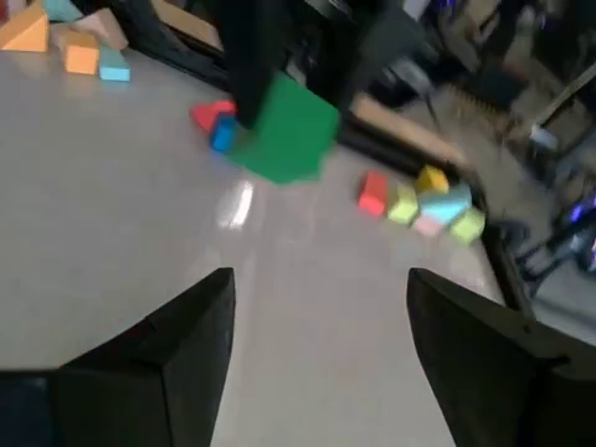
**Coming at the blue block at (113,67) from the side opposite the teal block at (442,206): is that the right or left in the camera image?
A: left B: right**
A

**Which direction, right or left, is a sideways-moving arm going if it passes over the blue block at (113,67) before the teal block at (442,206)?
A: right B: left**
A

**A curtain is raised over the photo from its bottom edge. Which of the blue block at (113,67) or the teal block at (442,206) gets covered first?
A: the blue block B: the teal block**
B

